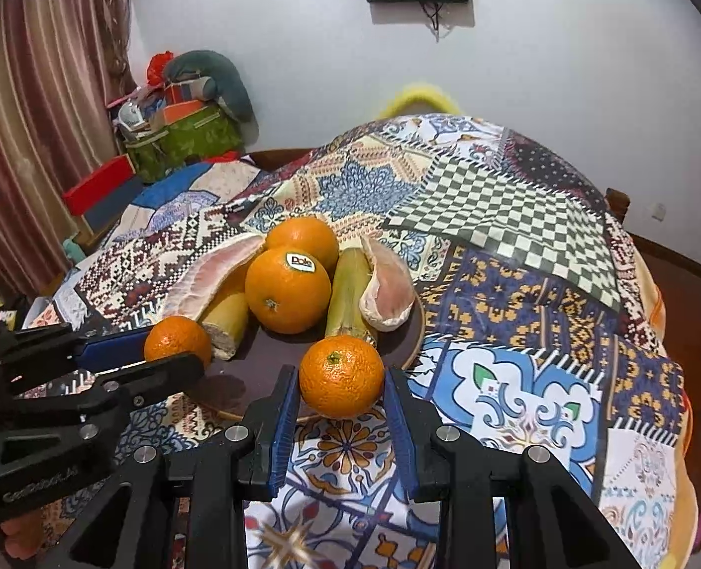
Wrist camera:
Operator: Tell me the distance between the camera and the dark round plate @ (257, 359). Tell me briefly.
Robot: It's about 8.1 inches away.
Operator: Tell me the distance between the camera and the patterned tablecloth @ (522, 280). Tell me briefly.
Robot: Roughly 10.0 inches.
Operator: Measured from the camera, is the point at (345, 117) farther than the point at (553, 113)? Return a boolean.
Robot: True
Operator: Which is closest to the camera between the point at (564, 345) and the point at (465, 187)? Tell me briefly.
Robot: The nearer one is the point at (564, 345).
Operator: depth of the point at (568, 364)
Tell me briefly.
Robot: Close to 6.8 inches.
Operator: Determine whether the point at (243, 400) is located at a distance greater than 20 inches from the camera. Return a boolean.
Robot: False
Operator: Tell me the distance from the viewpoint to the point at (513, 437). Tell me briefly.
Robot: Depth: 5.6 inches.
Operator: how far the dark round plate @ (257, 359) from the patterned tablecloth @ (522, 280)
Tell me briefly.
Robot: They're about 9.3 inches apart.
